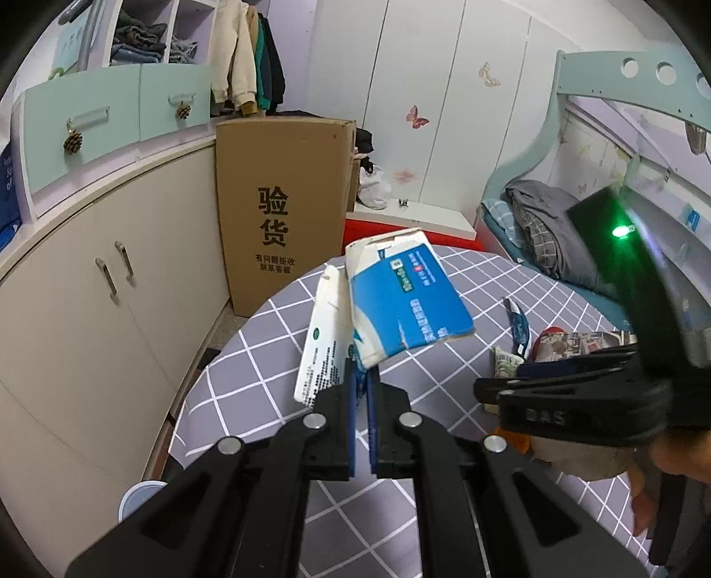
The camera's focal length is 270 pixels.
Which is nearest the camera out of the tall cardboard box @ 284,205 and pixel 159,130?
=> pixel 159,130
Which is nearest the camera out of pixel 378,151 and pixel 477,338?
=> pixel 477,338
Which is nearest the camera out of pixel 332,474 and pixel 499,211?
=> pixel 332,474
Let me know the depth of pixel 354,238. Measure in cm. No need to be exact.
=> 127
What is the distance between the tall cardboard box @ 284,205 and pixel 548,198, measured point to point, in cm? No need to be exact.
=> 129
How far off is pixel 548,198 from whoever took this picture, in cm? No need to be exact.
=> 112
